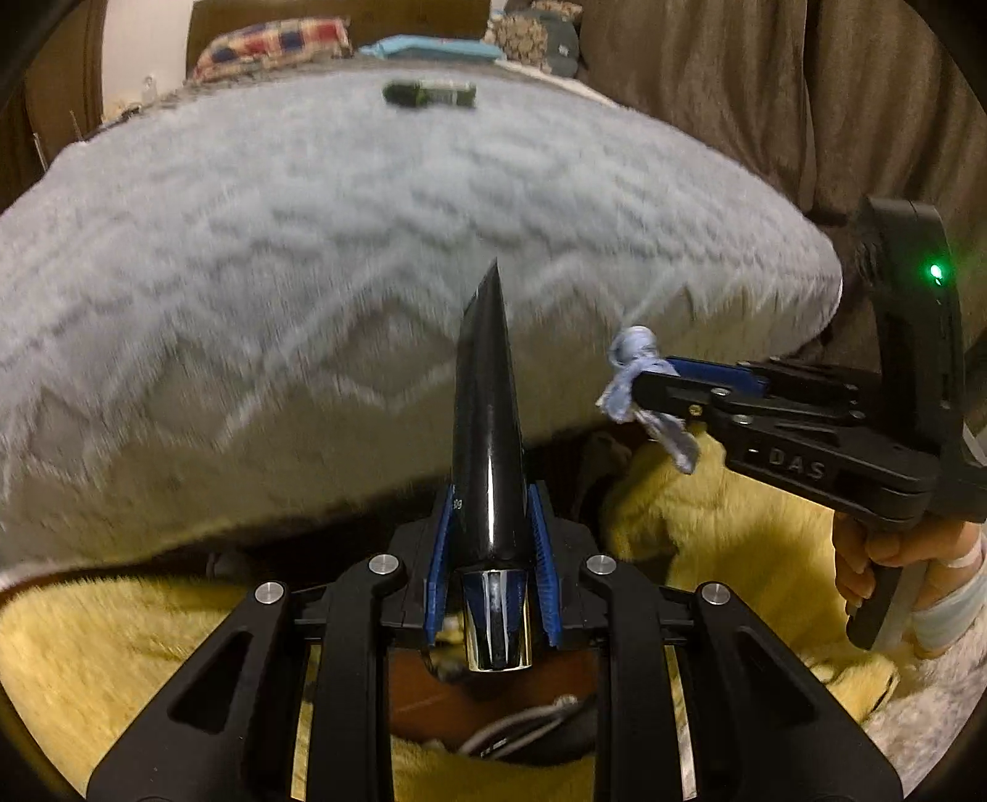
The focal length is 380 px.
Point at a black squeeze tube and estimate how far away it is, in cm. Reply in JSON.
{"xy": [487, 420], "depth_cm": 11.6}
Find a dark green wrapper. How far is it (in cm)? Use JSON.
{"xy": [430, 94], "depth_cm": 29.0}
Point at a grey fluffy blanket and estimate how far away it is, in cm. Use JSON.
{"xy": [308, 246], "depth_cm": 13.8}
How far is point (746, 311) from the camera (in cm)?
28.0
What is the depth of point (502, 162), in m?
0.191
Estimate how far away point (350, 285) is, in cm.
14.5
